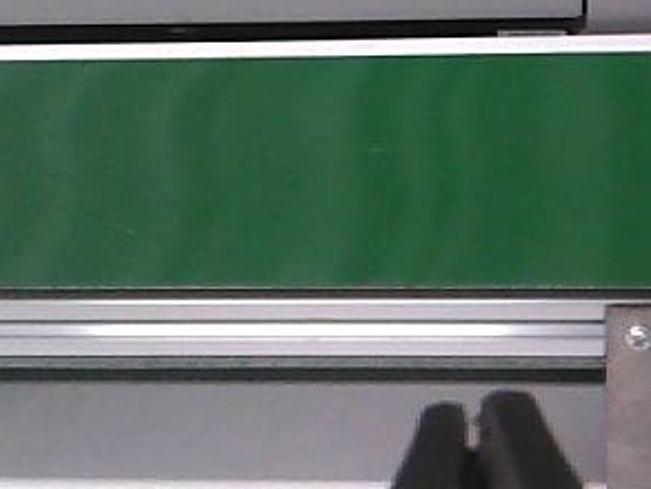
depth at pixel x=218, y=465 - 354 millimeters.
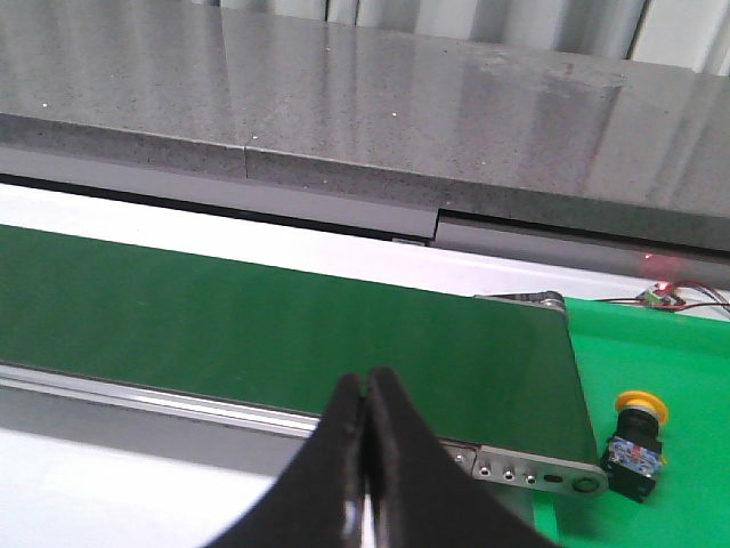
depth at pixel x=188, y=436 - 422 millimeters.
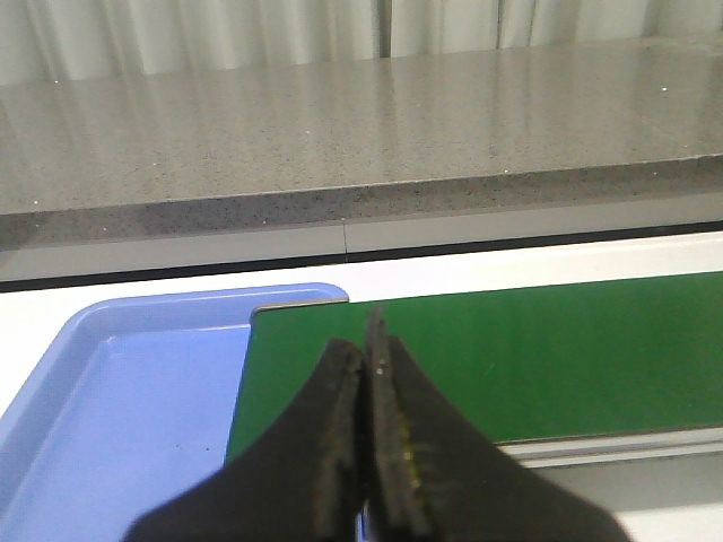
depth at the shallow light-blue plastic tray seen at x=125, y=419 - 440 millimeters.
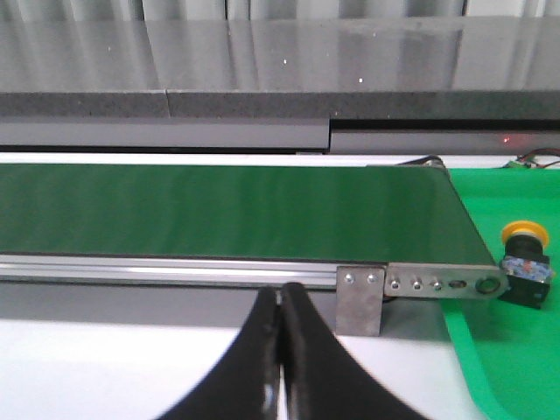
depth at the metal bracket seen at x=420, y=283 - 297 millimeters.
